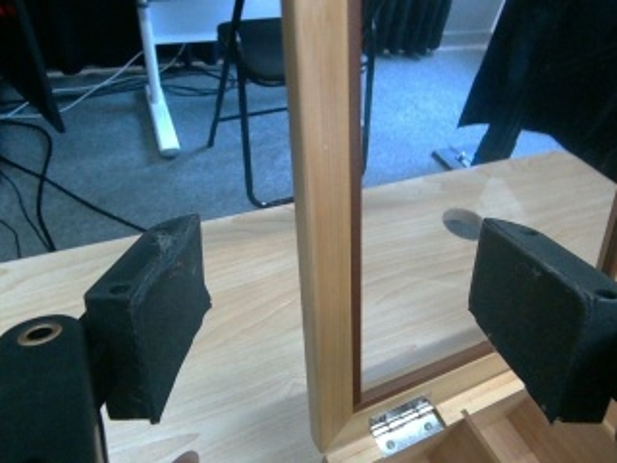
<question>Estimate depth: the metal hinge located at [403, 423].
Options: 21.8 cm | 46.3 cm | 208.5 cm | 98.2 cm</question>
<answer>21.8 cm</answer>
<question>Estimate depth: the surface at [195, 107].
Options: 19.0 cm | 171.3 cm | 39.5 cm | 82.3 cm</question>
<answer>171.3 cm</answer>
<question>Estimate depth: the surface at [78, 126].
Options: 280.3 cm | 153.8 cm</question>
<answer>153.8 cm</answer>
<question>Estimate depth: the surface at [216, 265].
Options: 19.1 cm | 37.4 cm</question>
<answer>37.4 cm</answer>
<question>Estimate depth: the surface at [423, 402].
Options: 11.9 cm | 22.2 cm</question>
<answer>22.2 cm</answer>
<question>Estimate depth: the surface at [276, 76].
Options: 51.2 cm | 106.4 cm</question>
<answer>106.4 cm</answer>
